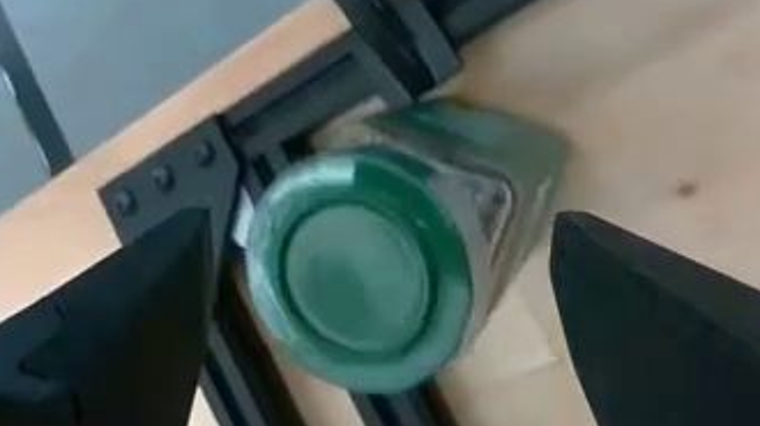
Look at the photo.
(1) For my lab report, what is the width of the green lid at [360, 259]? Tell me briefly.
Solution: The real-world width of the green lid at [360, 259] is close to 0.041 m.
(2) For this image, determine the depth of the green lid at [360, 259]. Tell me briefly.
Solution: Looking through the camera, the green lid at [360, 259] is about 0.134 m away.
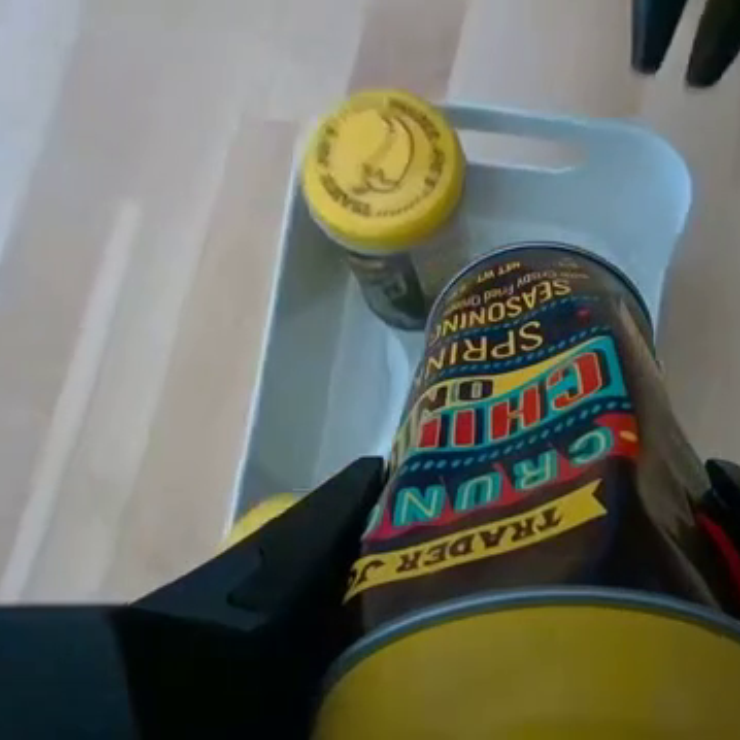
(3) For my lab report, what is the width of the yellow lid at [386, 163]? Tell me briefly.
Solution: The real-world width of the yellow lid at [386, 163] is close to 0.048 m.
(4) For this image, determine the depth of the yellow lid at [386, 163]. Tell me briefly.
Solution: Looking through the camera, the yellow lid at [386, 163] is about 0.196 m away.
